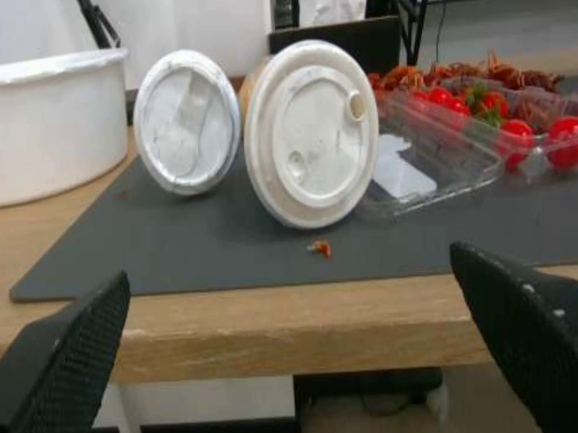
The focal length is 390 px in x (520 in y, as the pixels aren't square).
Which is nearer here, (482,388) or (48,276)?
(48,276)

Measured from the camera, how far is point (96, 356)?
0.305 ft

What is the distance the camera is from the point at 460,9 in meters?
2.632

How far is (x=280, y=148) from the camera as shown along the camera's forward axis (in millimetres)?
232

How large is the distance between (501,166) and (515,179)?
0.061 feet

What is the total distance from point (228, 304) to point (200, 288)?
0.071ft

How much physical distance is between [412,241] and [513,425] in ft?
3.626

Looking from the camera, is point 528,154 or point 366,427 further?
point 366,427

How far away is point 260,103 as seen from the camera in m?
0.232

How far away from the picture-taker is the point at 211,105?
0.302 metres

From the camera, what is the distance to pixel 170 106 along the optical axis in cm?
29.9

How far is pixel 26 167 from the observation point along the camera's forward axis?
13.49 inches

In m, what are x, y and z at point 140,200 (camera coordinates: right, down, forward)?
(-0.132, -0.011, 0.332)

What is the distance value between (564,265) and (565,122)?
11.7cm

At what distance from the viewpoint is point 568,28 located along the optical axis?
8.950 ft

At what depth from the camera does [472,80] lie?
1.482 ft

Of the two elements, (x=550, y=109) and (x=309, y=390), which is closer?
(x=550, y=109)

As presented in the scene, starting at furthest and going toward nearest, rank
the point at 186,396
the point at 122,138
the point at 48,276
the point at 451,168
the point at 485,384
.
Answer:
the point at 485,384 → the point at 186,396 → the point at 122,138 → the point at 451,168 → the point at 48,276

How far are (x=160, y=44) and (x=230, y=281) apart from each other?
0.649 m

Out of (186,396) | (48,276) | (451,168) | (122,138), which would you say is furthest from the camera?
(186,396)

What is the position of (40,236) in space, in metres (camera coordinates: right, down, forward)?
(-0.205, 0.012, 0.299)

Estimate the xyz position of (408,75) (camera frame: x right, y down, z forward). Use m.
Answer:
(0.148, -0.132, 0.505)

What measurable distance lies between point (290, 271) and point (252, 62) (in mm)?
579
